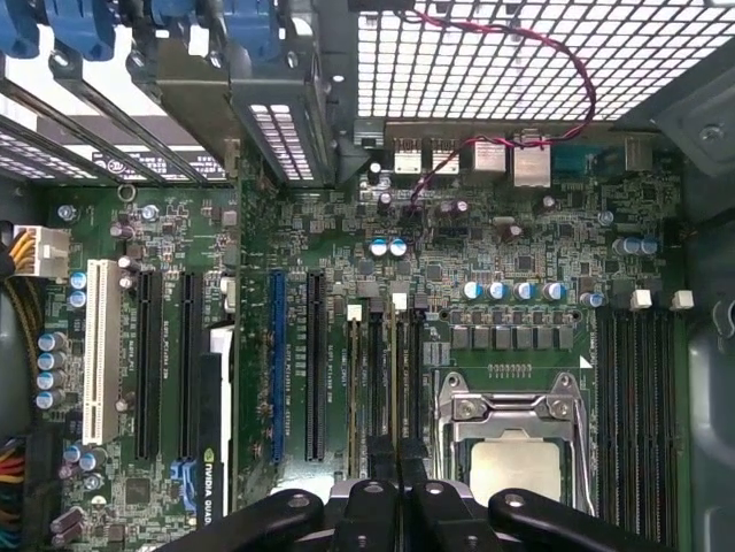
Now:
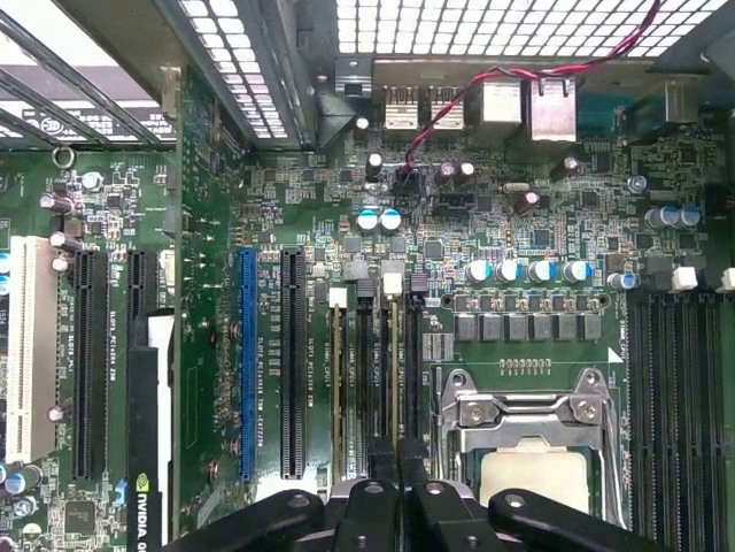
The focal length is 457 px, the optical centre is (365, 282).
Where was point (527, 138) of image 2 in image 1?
[511, 184]
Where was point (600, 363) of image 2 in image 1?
[572, 369]
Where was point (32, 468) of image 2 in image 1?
[99, 450]
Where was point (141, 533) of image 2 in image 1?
[208, 493]
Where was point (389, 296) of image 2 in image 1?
[397, 311]
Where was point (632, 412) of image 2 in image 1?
[599, 410]
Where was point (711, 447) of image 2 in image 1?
[665, 440]
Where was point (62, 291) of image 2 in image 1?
[124, 304]
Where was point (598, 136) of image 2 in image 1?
[574, 177]
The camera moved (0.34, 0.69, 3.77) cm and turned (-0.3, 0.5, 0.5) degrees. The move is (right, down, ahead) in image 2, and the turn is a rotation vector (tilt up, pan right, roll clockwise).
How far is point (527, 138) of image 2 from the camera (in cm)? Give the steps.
Match in image 1: (511, 184)
Lens distortion: small
With the camera's turn undone = (511, 184) rotated by (0.3, -0.5, -0.5) degrees = (506, 181)
Shift in y = 181 - 138 = 43 px
Pixels from centre = 181 - 282 = -101 px
Depth = (focal length × move down - pixels from centre × move ahead) / shift = (457 × 0.69 - (-101) × 3.77) / 43 = (315.33 - (-380.77)) / 43 = 696.1 / 43 = 16.2 cm
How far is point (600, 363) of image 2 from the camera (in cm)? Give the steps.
Match in image 1: (572, 369)
Lens distortion: small
With the camera's turn undone = (572, 369) rotated by (0.3, -0.5, -0.5) degrees = (568, 364)
Shift in x = 568 - 600 = -32 px
Pixels from centre = 568 - 365 = 203 px
Depth = (focal length × move right - pixels from centre × move ahead) / shift = (457 × 0.34 - 203 × 3.77) / (-32) = (155.38 - 765.31) / (-32) = -609.93 / (-32) = 19.1 cm
